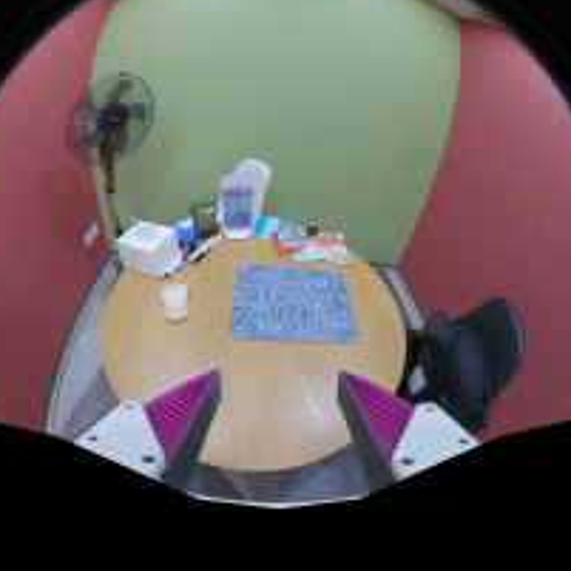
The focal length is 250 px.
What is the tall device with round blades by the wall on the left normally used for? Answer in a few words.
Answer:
blowing air for cooling
What depth does the camera see point [271, 367] at? Report lengths in mm.
Answer:
482 mm.
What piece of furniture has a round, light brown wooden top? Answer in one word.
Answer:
table
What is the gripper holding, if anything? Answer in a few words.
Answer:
nothing, it is empty
